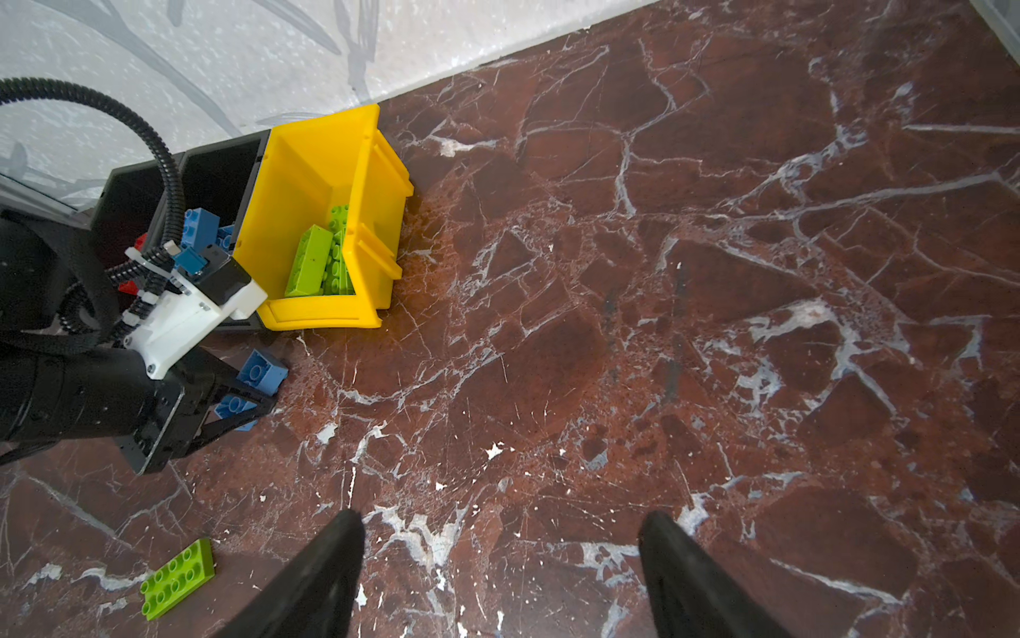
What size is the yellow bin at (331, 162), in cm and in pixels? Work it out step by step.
Physical span ≈ 18.2 cm
Edges: (308, 327), (337, 113)
Span in the image = √((337 - 308)² + (327 - 113)²) = 216 px
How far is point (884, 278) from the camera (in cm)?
23.9
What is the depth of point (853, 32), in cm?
29.8
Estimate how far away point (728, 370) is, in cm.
24.8
